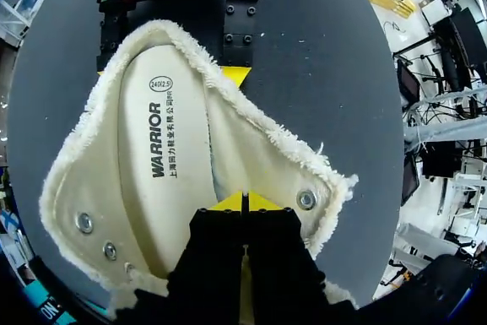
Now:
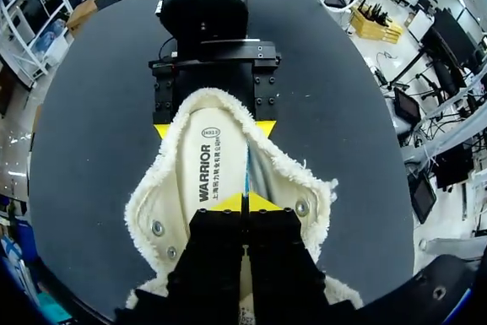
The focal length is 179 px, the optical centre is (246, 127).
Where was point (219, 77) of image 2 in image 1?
[186, 11]
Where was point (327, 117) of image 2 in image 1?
[323, 74]
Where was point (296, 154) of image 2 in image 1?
[273, 116]
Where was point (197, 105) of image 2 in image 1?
[141, 43]
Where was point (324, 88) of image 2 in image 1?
[324, 36]
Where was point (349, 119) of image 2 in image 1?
[351, 82]
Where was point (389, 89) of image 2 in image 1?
[391, 59]
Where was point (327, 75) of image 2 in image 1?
[330, 22]
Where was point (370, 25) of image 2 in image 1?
out of view
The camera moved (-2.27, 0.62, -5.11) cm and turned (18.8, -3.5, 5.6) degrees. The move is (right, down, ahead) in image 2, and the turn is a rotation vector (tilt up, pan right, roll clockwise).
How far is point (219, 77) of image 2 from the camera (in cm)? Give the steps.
In image 1: (186, 11)
Lens distortion: too large to triangulate
Depth ≈ 22.1 cm
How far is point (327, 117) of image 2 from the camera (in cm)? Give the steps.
In image 1: (323, 74)
Lens distortion: too large to triangulate
Depth ≈ 20.8 cm
